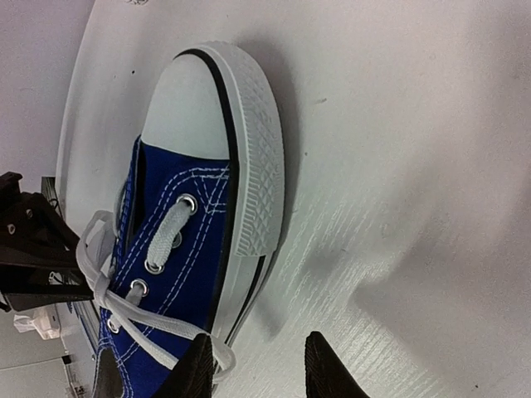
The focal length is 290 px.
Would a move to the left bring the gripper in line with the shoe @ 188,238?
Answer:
yes
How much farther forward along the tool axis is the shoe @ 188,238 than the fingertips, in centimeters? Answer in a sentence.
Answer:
Counting only the direction the gripper points, the shoe @ 188,238 is ahead of the jaw tips by 3.8 cm.
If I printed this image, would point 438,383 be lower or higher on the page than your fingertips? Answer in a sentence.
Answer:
In the image, point 438,383 appears lower than the fingertips.
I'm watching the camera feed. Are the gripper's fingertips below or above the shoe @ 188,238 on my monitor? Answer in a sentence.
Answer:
The gripper's fingertips appear below the shoe @ 188,238 in the shot.
